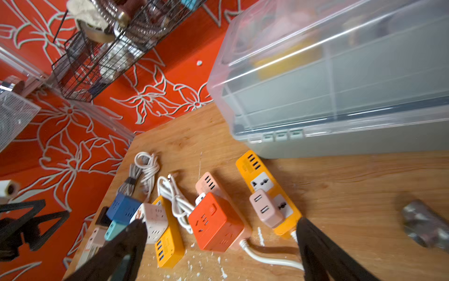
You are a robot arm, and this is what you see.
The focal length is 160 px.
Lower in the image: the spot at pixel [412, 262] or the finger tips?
The spot at pixel [412, 262]
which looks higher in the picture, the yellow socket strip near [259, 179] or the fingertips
The yellow socket strip near [259, 179]
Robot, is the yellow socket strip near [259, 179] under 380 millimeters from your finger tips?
Yes
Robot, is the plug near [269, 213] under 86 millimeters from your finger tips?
No
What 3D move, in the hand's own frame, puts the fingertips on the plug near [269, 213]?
66 millimeters right / 96 millimeters down / 88 millimeters forward
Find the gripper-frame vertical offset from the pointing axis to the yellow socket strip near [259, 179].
114 millimeters down
